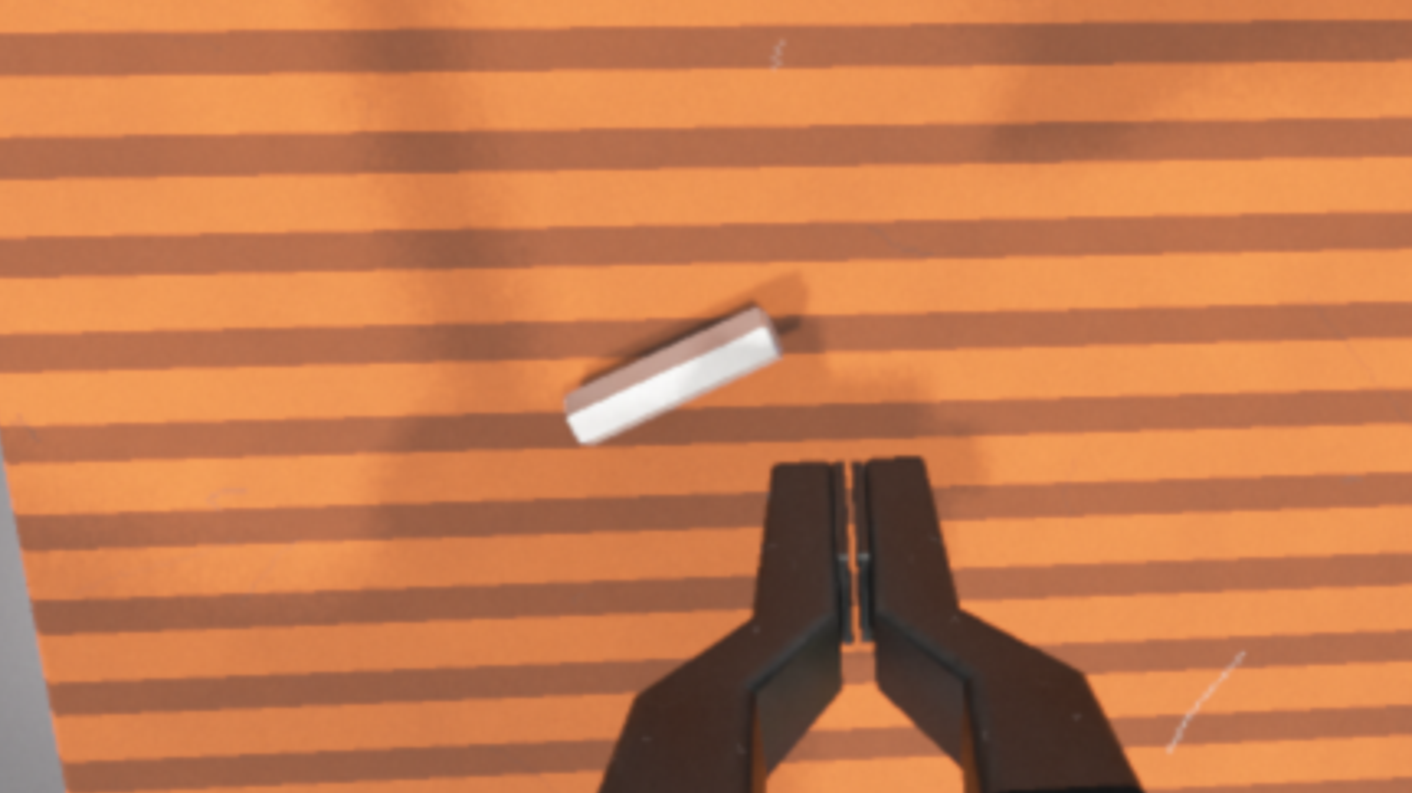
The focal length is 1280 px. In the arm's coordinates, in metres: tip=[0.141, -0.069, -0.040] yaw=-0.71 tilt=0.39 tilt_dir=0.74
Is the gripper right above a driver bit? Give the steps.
Driver bit: at (673, 375)
Where the gripper would land: (828, 366)
Gap right in the picture ≈ -0.024 m
Gap up in the picture ≈ 0.003 m
Picture right, in the arm's axes = (cos(yaw), sin(yaw)) = (cos(-0.71), sin(-0.71)) = (0.758, -0.652)
Picture up, in the arm's axes = (-sin(yaw), cos(yaw)) = (0.652, 0.758)
Move = gap right · picture right + gap up · picture up = -0.024 · (0.758, -0.652) + 0.003 · (0.652, 0.758) = (-0.016, 0.018) m
Goal = tip + move = (0.141, -0.069) + (-0.016, 0.018) = (0.125, -0.051) m
Distance to move = √((-0.016)² + 0.018²) = 0.024 m
Lined up (within 0.02 m)? 0.024 ≥ 0.02, so no
